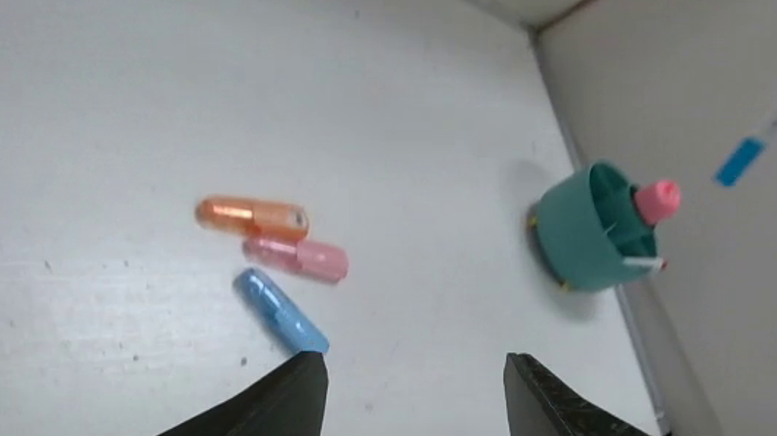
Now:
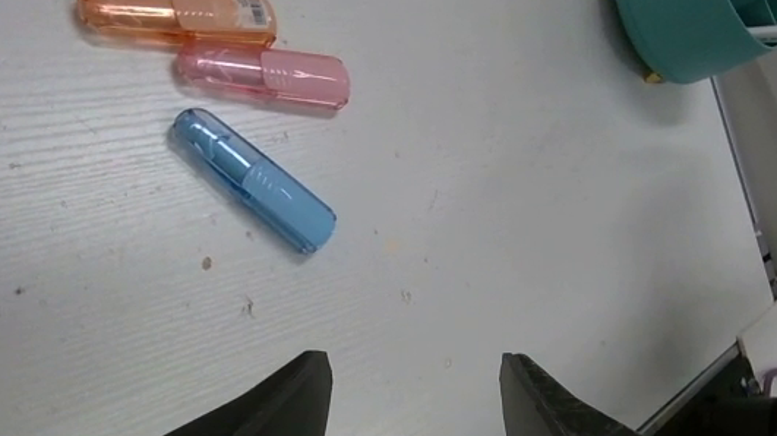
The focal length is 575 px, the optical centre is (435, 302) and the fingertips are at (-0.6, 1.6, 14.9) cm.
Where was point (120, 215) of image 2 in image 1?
[199, 323]
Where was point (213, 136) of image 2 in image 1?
[262, 285]
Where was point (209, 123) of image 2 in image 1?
[261, 277]
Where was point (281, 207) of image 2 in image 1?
[296, 333]
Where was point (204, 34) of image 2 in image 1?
[266, 228]
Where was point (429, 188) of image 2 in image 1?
[394, 338]
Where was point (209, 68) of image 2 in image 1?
[266, 247]
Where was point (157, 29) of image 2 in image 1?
[240, 223]
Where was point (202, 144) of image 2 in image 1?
[254, 289]
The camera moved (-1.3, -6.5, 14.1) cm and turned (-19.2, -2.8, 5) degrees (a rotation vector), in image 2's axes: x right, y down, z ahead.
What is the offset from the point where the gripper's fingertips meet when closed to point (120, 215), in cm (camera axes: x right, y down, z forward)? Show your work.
In image 1: (199, 323)
Lens distortion: small
Corrected for the turn = (199, 323) rotated by (19.2, 2.8, -5) degrees = (217, 147)
Parallax in x = 217 − 120 = 97 px
Pixels from centre = 217 − 435 = -218 px
Depth = (focal length × move right − pixels from centre × move ahead) ÷ parallax = (575 × (-1.3) − (-218) × 14.1) ÷ 97 = (-747.5 − (-3073.8)) ÷ 97 = 2326.3 ÷ 97 = 24.0 cm
Right of the camera ≈ -13.4 cm
Down from the camera ≈ -3.6 cm
Offset = (right, down, depth) − fingertips = (-13.4, -3.6, 24.0) − (-0.6, 1.6, 14.9) = (-12.8, -5.2, 9.1) cm
If I closed now, would that point be between the fingertips? no
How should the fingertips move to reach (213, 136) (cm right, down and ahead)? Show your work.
In image 1: (262, 285)
Lens distortion: small
Corrected for the turn = (262, 285) rotated by (19.2, 2.8, -5) degrees = (273, 100)
Parallax in x = 273 − 213 = 60 px
Pixels from centre = 273 − 435 = -162 px
Depth = (focal length × move right − pixels from centre × move ahead) ÷ parallax = (575 × (-1.3) − (-162) × 14.1) ÷ 60 = (-747.5 − (-2284.2)) ÷ 60 = 1536.7 ÷ 60 = 25.6 cm
Right of the camera = (x − centre x) × depth ÷ focal length = (213 − 435) × 25.6 ÷ 575 = -9.9 cm
Down from the camera = (y − centre y) × depth ÷ focal length = (136 − 302) × 25.6 ÷ 575 = -7.4 cm
Offset = (right, down, depth) − fingertips = (-9.9, -7.4, 25.6) − (-0.6, 1.6, 14.9) = (-9.3, -9.0, 10.7) cm
If I closed now, would that point be between the fingertips? no
